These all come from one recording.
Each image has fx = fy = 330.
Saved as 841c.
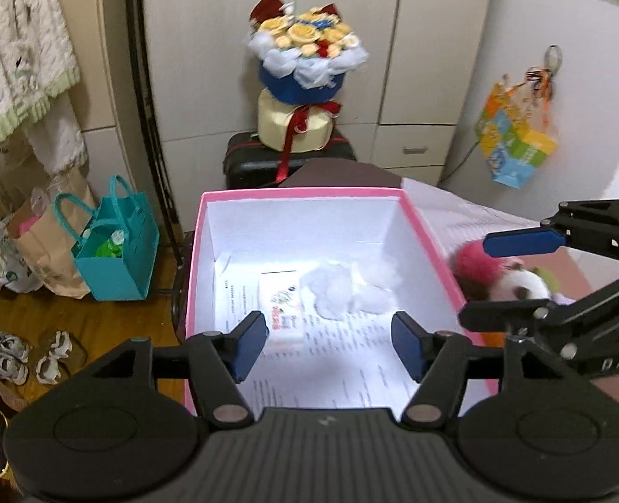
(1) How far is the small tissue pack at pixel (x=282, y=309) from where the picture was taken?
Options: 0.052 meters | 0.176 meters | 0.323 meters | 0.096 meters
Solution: 0.323 meters
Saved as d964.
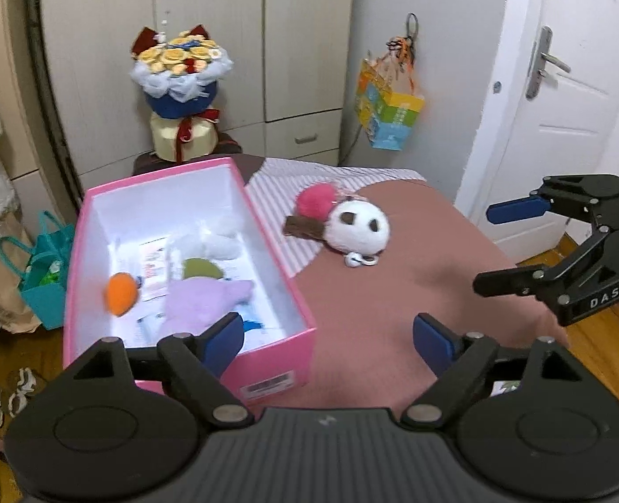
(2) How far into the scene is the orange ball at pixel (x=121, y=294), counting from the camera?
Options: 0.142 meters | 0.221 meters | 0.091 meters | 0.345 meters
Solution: 0.345 meters
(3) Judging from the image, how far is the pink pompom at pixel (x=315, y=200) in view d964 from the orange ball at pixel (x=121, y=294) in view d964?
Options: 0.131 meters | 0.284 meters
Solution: 0.284 meters
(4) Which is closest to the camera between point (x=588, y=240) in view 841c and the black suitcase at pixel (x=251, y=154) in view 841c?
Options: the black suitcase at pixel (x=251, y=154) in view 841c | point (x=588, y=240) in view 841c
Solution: point (x=588, y=240) in view 841c
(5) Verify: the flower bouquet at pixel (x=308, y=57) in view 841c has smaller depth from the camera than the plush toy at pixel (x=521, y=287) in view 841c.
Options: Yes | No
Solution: No
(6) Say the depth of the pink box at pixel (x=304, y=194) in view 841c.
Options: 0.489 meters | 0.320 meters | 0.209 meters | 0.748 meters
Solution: 0.320 meters
